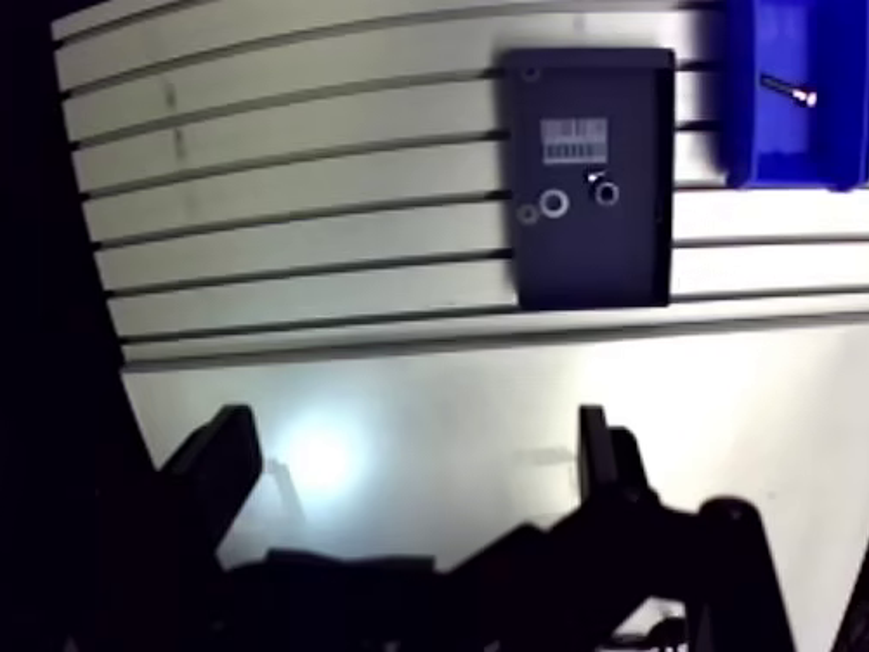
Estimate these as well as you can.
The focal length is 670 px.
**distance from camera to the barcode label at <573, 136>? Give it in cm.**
50.3 cm.

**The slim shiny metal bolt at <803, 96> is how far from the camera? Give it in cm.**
48.3 cm.

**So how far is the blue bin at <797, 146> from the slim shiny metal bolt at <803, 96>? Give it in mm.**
45 mm.

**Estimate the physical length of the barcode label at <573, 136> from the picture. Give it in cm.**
5.2 cm.

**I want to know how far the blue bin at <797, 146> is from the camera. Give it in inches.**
20.1 in.

